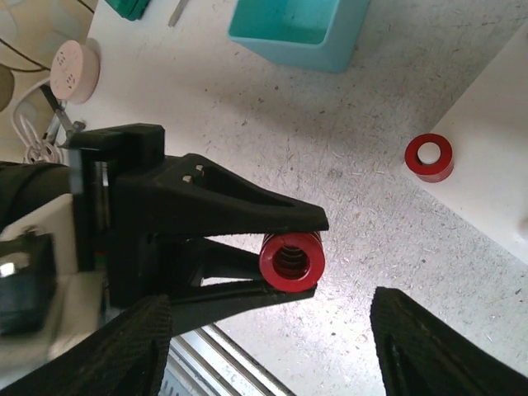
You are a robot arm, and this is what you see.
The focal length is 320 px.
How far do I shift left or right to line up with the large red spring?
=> 0.013 m to the right
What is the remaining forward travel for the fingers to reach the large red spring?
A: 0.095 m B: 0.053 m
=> B
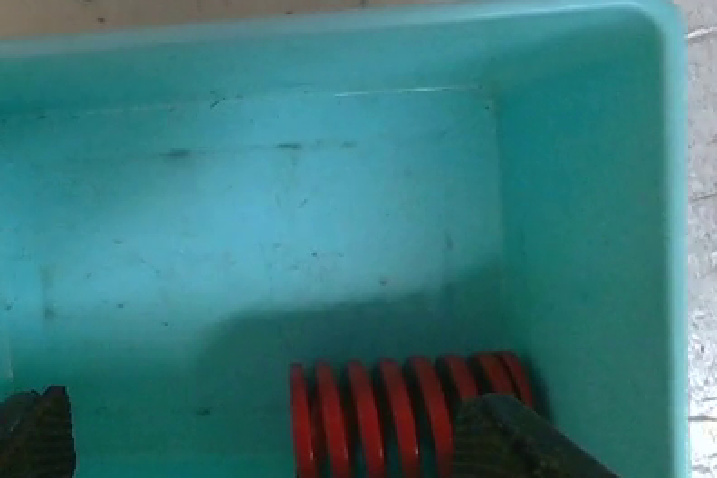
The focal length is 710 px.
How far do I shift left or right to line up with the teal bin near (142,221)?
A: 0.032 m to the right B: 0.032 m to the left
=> B
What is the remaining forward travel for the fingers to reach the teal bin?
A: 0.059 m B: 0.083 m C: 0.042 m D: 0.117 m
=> B
